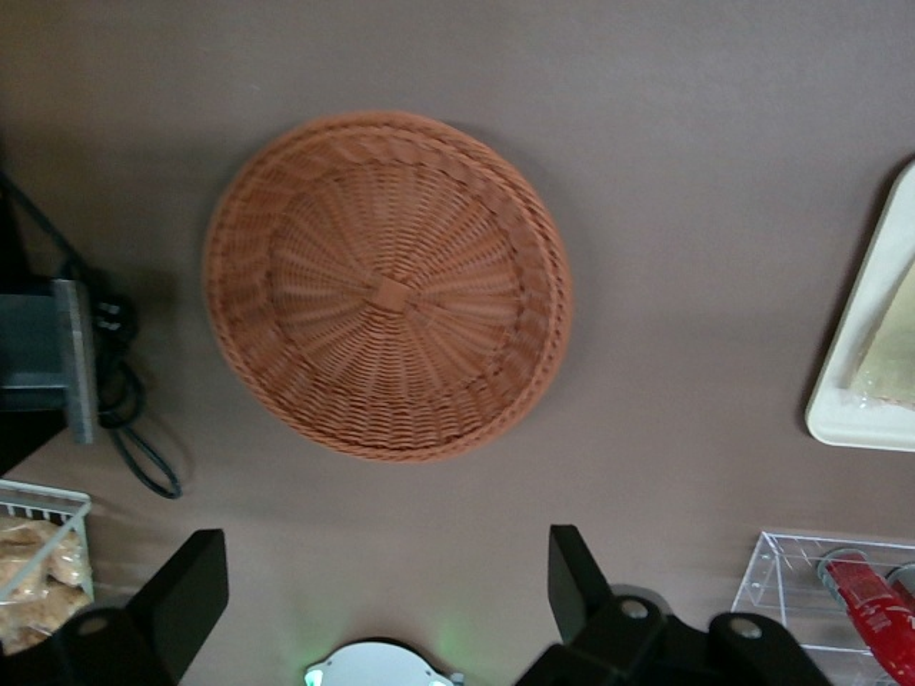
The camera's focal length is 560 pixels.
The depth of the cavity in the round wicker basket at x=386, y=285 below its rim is 4.6 centimeters.
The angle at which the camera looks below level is 66 deg.
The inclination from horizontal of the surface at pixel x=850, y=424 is 1 deg.
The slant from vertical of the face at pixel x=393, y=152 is 31 deg.
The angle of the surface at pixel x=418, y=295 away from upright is 88 deg.
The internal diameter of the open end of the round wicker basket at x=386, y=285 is 27.4 centimeters.
